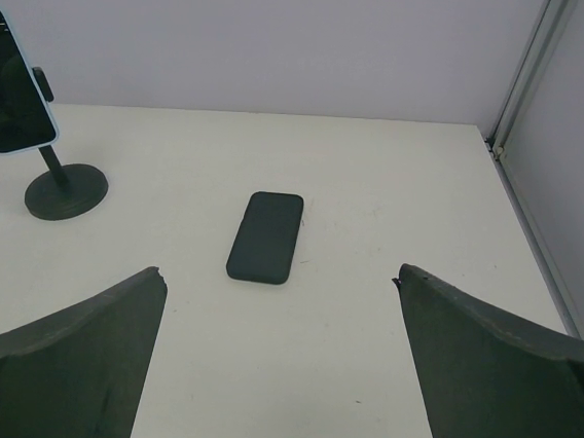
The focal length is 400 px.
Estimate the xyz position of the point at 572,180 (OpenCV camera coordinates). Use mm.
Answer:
(366, -50, 527)

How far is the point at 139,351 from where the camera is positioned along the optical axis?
12.3 cm

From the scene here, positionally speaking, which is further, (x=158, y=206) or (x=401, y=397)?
(x=158, y=206)

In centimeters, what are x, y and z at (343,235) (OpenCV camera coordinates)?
(6.7, 2.2, 52.2)

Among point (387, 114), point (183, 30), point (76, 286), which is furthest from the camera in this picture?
point (387, 114)

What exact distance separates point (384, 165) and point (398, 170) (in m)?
0.024

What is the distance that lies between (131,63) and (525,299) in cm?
71.1

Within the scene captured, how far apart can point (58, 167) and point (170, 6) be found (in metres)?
0.311

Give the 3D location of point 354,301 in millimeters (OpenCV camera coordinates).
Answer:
(70, 93, 448)

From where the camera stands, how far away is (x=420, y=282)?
0.128 m

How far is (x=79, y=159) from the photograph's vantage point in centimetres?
64.4

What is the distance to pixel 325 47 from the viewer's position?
2.177ft

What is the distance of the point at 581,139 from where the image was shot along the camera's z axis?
51.6cm

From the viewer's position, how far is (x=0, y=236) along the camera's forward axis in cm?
51.7

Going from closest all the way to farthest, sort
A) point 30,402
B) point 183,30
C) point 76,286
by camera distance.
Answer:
1. point 30,402
2. point 76,286
3. point 183,30

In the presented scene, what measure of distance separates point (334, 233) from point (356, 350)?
165mm

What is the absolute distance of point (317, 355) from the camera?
40.1cm

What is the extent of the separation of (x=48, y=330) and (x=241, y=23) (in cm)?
65.8

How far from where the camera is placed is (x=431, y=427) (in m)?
0.117

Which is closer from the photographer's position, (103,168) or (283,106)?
(103,168)

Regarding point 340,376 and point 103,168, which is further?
point 103,168

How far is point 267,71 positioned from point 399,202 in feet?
1.079

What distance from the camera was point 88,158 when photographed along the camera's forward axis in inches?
25.45
